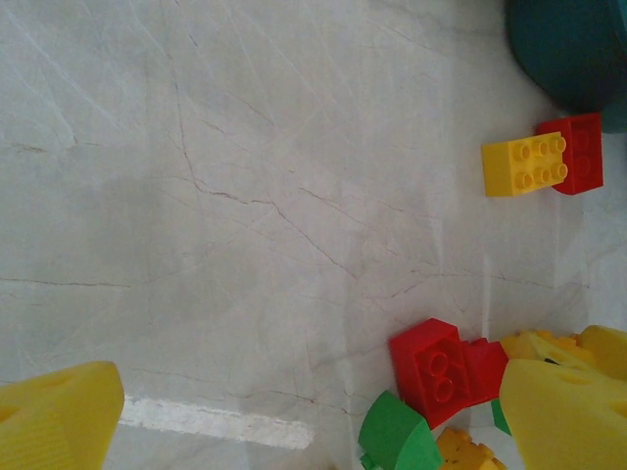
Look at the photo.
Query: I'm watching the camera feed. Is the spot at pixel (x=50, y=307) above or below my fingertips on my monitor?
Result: above
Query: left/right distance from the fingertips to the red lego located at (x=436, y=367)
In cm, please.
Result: 6.8 cm right
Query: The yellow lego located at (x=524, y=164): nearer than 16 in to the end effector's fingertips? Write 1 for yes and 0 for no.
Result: 1
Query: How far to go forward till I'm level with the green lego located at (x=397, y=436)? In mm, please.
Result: 59 mm
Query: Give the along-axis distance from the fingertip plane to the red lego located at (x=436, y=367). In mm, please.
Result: 84 mm
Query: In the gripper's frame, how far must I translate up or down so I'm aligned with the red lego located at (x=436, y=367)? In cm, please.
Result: 8.0 cm down
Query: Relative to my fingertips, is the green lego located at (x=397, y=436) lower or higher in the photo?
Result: lower
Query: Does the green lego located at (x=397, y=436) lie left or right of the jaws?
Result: right
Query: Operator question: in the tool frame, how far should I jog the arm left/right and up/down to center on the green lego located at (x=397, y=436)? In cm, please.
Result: 4.4 cm right, 10.0 cm down
